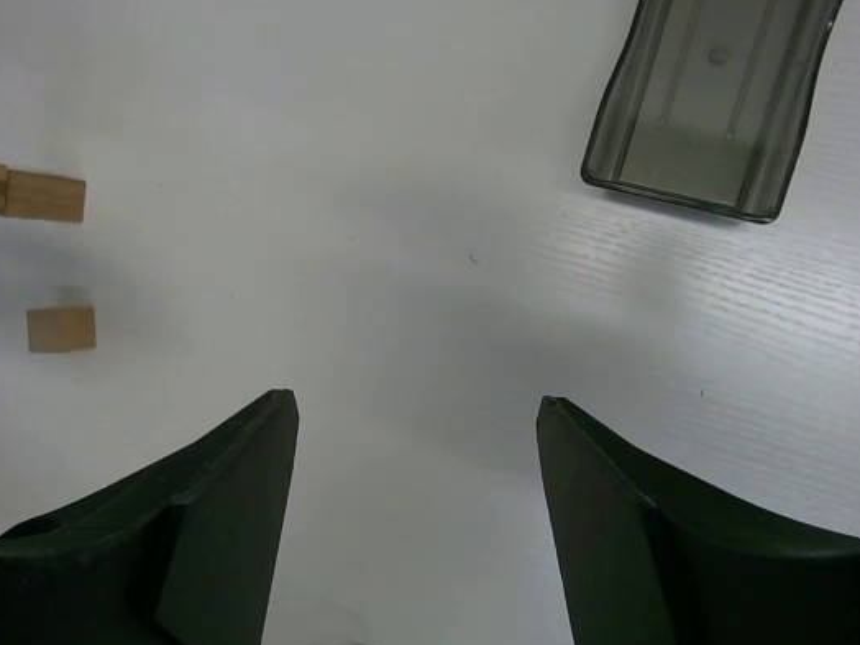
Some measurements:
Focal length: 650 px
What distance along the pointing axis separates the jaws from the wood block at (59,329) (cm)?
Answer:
19.8 cm
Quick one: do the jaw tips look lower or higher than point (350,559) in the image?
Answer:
higher
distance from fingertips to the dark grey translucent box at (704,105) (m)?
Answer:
0.253 m
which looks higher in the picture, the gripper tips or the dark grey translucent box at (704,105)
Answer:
the dark grey translucent box at (704,105)
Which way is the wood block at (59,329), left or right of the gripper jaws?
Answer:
left
